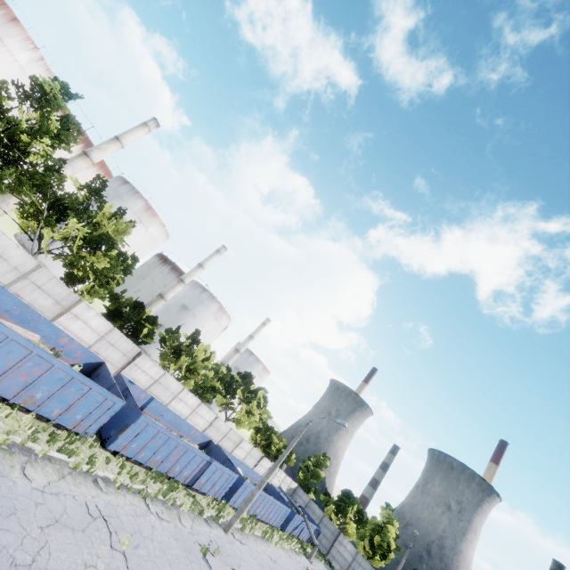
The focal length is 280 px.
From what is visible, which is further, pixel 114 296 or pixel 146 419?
pixel 114 296

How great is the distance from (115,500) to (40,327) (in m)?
9.07

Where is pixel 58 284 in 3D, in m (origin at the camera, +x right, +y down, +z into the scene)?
(-13.18, -0.03, 16.58)

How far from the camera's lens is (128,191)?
45.2 m

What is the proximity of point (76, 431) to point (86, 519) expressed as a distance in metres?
4.43

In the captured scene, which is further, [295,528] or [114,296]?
[295,528]

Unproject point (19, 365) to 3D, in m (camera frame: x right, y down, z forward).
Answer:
(-10.10, 3.06, 10.83)

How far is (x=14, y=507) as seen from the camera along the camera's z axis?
801 cm

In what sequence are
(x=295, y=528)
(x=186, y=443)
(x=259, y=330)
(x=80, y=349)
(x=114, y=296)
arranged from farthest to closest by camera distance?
1. (x=259, y=330)
2. (x=295, y=528)
3. (x=114, y=296)
4. (x=186, y=443)
5. (x=80, y=349)

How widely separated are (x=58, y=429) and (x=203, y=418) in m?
17.3

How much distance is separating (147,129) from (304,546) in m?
59.2

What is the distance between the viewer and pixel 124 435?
14.7 meters

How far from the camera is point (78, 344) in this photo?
15.9 m

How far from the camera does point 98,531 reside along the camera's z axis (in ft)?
32.2

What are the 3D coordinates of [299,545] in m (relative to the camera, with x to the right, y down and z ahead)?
(1.70, 30.14, 32.97)

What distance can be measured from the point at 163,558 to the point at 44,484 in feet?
18.8

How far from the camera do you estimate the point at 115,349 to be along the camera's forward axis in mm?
20031

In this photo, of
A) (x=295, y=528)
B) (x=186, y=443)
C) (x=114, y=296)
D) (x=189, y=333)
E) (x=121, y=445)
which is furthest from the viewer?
(x=189, y=333)

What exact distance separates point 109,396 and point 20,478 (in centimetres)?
470

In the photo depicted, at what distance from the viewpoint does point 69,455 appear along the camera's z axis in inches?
448

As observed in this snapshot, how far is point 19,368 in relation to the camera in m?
10.9

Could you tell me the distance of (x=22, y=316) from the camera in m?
13.9

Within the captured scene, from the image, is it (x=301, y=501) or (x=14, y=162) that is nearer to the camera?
(x=14, y=162)
